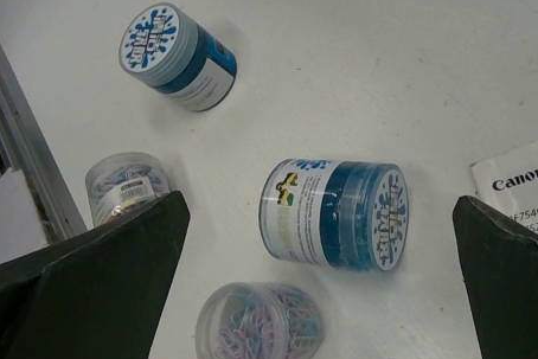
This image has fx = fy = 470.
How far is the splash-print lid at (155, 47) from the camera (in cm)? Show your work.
True size ≈ 5.9 cm
Endpoints: (134, 75), (183, 13)
Size in pixels = √((183 - 134)² + (75 - 13)²) = 79 px
Distance = focal length × true size / size in pixels = 470 × 5.9 / 79 = 35.1 cm
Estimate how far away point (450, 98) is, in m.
0.312
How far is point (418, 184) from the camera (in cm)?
30.2
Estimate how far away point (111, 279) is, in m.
0.102
